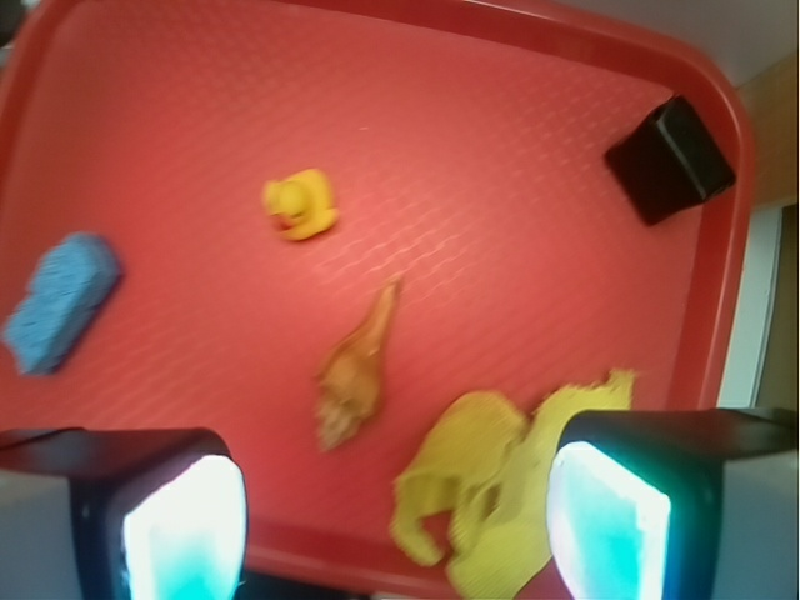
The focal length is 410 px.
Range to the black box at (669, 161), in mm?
about 174 mm

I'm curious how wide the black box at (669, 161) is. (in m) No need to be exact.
about 0.05 m

